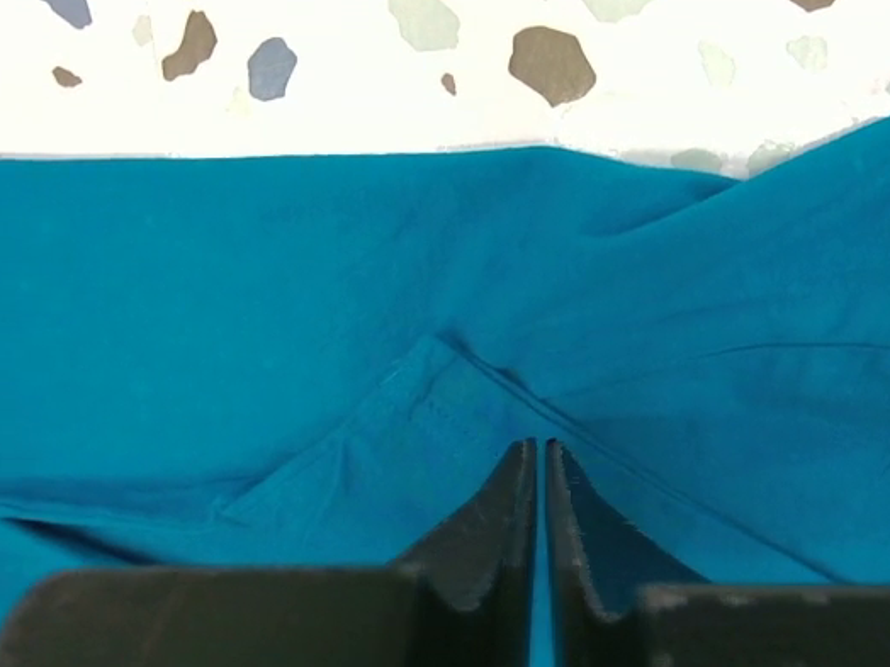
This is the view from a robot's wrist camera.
How far laterally do the gripper fingers have to travel to be aligned with the cloth near column 262, row 360 in cm? Roughly is fine. Count left as positive.
Answer:
8
Quick check: fingertips to the cloth near column 262, row 360, along the approach axis, how far in cm? Roughly is fine.
Answer:
4
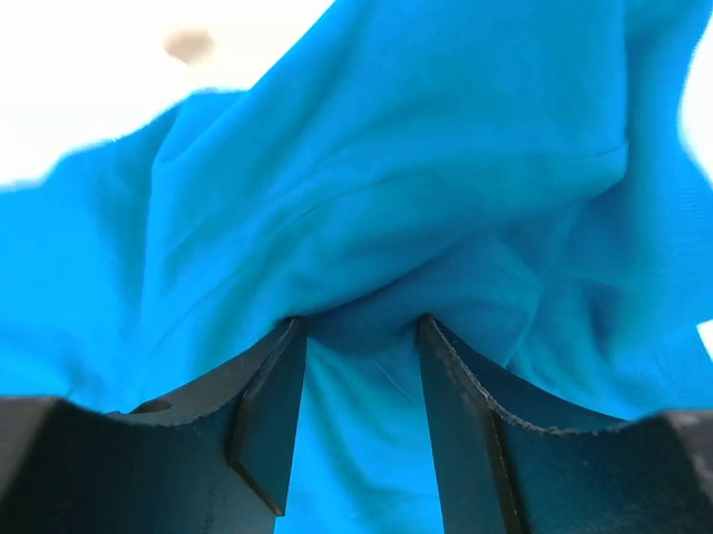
How far laterally do the gripper fingers have to travel to be aligned with the cloth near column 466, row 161 in cm? Roughly is fine. Positive means left.
Answer:
-3
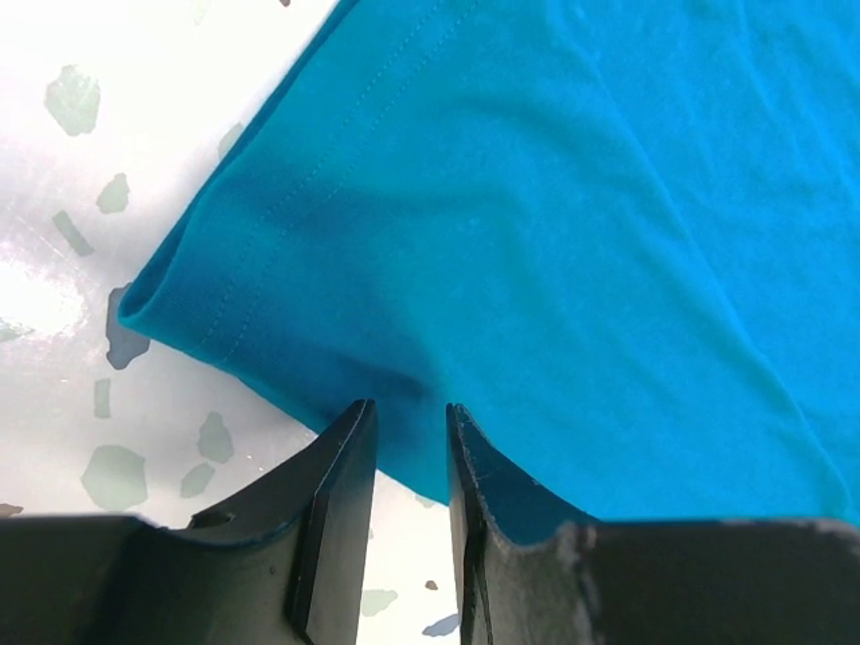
How far laterally do the gripper fingers have to travel to be aligned with the teal cloth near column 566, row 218 in cm? Roughly is fine. Positive means left.
Answer:
-5
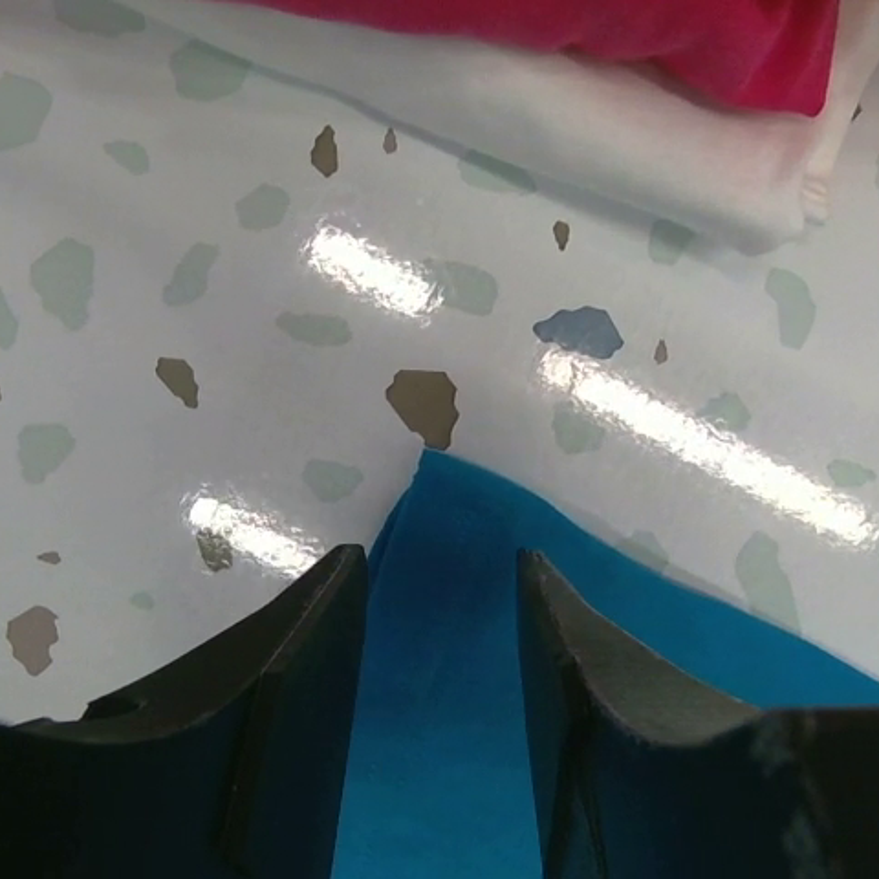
How far laterally do the gripper fingers have to travel to be aligned with the magenta pink t-shirt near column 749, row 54 in cm? Roughly is fine. Positive means left.
Answer:
-5
